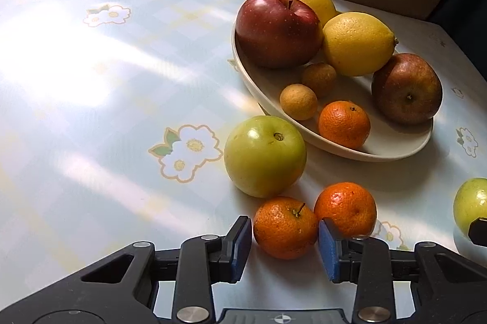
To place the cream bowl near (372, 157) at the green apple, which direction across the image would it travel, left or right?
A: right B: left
B
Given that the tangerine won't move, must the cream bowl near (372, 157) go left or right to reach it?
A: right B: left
B
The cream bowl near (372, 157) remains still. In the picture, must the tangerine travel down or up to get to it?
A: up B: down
A
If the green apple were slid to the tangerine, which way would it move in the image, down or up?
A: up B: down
B
